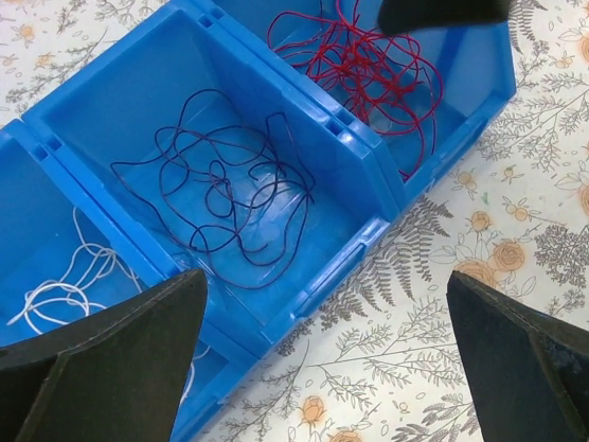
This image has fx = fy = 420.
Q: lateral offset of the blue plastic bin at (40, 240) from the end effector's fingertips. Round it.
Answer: 26 cm to the left
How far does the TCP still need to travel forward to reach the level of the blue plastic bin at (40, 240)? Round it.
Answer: ~15 cm
